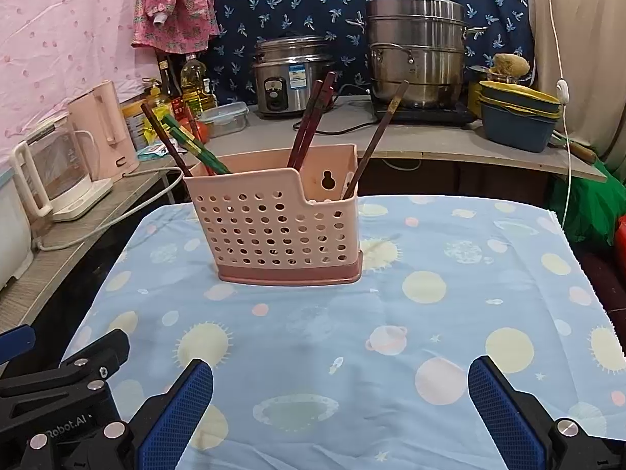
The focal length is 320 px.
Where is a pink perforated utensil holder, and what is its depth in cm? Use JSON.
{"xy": [263, 232], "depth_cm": 33.0}
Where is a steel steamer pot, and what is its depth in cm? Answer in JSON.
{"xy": [416, 36], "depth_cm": 59.5}
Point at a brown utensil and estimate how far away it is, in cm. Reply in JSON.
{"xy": [144, 107], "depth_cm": 25.0}
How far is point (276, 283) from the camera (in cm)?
37.2
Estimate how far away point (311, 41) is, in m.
0.740
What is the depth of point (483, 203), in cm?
48.7
